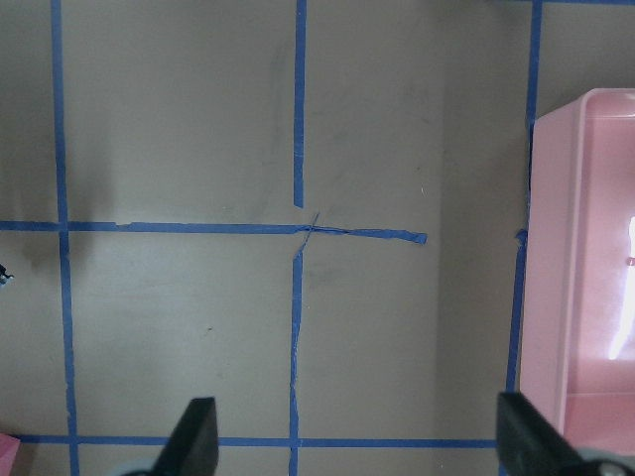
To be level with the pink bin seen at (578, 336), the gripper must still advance 33cm.
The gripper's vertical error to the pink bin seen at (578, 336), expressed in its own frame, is 8cm down.
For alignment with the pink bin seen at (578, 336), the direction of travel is right.
